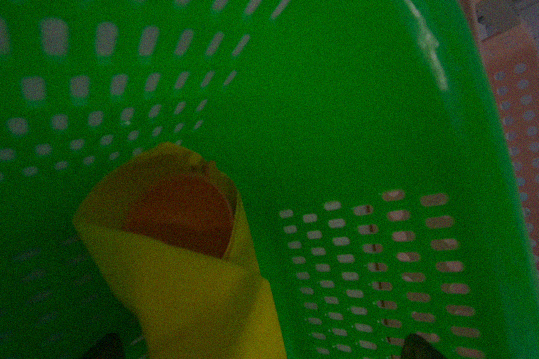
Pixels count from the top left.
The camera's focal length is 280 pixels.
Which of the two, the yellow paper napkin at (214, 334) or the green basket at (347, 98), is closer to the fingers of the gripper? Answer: The yellow paper napkin.
